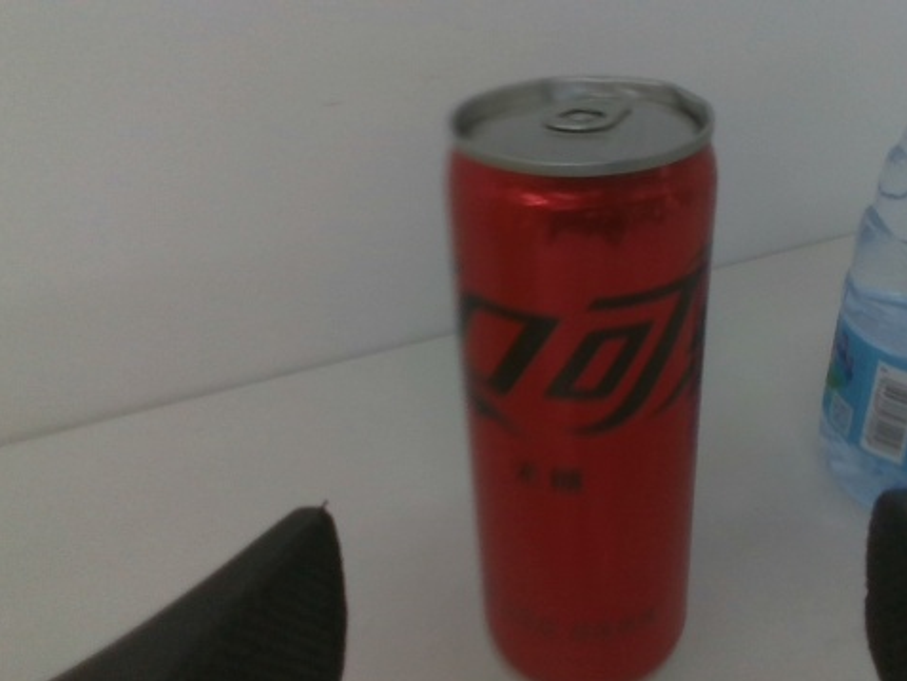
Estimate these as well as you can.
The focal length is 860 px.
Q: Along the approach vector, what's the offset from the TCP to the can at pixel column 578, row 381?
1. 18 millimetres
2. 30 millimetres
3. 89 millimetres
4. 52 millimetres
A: 4.
